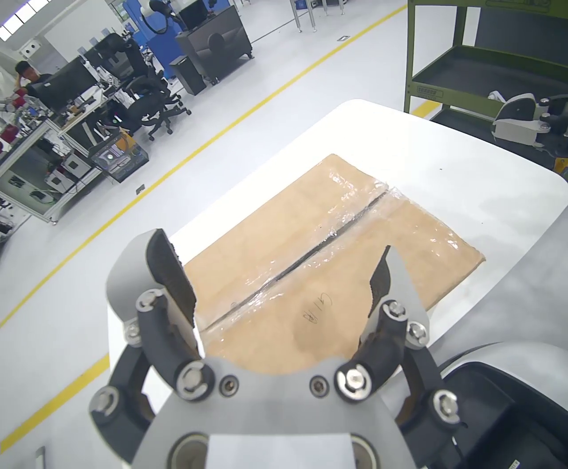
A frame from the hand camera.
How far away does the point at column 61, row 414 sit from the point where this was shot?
118.7 cm
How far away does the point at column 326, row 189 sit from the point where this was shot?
30.7 cm
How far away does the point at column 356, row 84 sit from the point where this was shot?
181.2 cm
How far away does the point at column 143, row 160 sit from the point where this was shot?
254.7 cm
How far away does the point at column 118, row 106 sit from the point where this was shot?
312.8 cm
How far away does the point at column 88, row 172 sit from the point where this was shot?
268.7 cm
